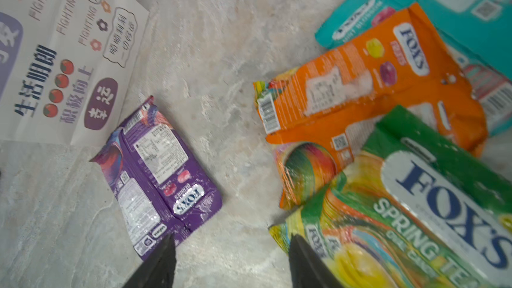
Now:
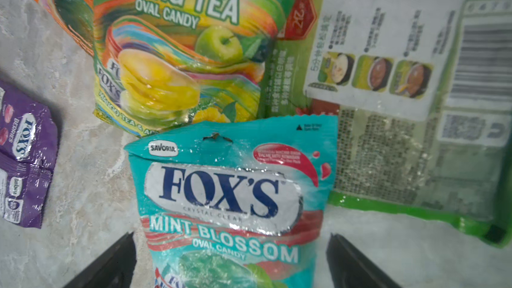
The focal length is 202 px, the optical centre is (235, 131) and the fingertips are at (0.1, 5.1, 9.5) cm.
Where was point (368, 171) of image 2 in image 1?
out of view
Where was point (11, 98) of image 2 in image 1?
[191, 166]
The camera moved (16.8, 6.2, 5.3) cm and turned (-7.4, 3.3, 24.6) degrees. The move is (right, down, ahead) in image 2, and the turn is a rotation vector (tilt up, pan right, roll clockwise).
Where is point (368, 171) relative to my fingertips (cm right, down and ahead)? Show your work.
Match in image 1: out of view, so can't triangulate
Depth ≈ 11.9 cm
Right of the camera ≈ 7.9 cm
Down from the camera ≈ 2.2 cm
Offset = (right, down, depth) - fingertips = (7.9, 2.2, 11.9) - (0.1, 5.1, 9.5) = (7.8, -2.9, 2.4) cm
Between the fingers? no
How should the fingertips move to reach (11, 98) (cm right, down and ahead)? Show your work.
Match in image 1: (191, 166)
Lens distortion: small
Without the rotation = (191, 166) rotated by (7.4, -3.3, -24.6) degrees = (193, 158)
Disparity in x = 193 - 11 = 182 px
Pixels from centre = 193 - 235 = -42 px
Depth = (focal length · move right - pixels from centre · move ahead) / disparity = (202 · 16.8 - (-42) · 5.3) / 182 = (3393.6 - (-222.6)) / 182 = 3616.2 / 182 = 19.9 cm
Right of the camera ≈ -22.1 cm
Down from the camera ≈ -3.0 cm
Offset = (right, down, depth) - fingertips = (-22.1, -3.0, 19.9) - (0.1, 5.1, 9.5) = (-22.2, -8.1, 10.4) cm
Between the fingers? no
